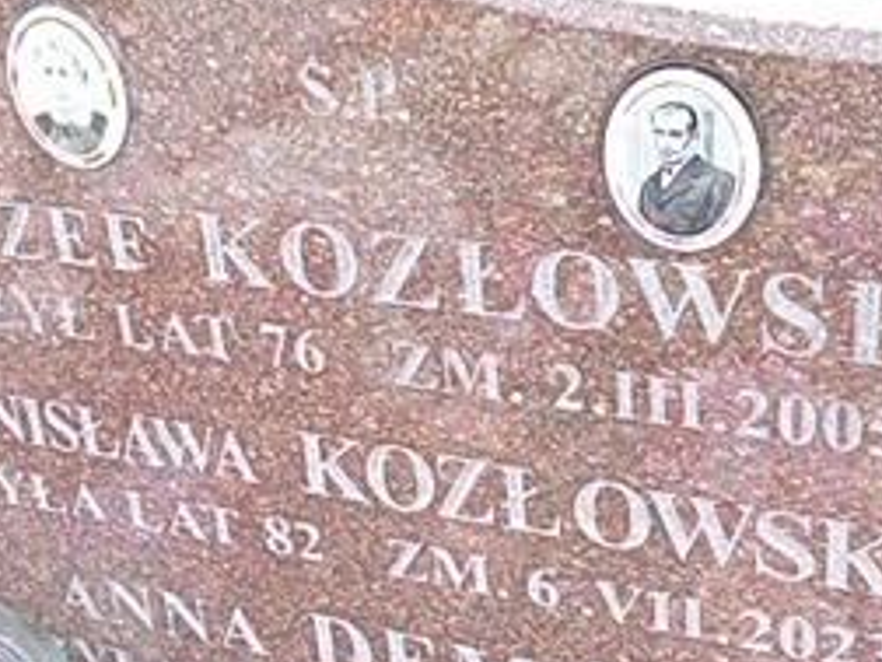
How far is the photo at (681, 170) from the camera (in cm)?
89.6
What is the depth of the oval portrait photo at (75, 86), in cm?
103.6
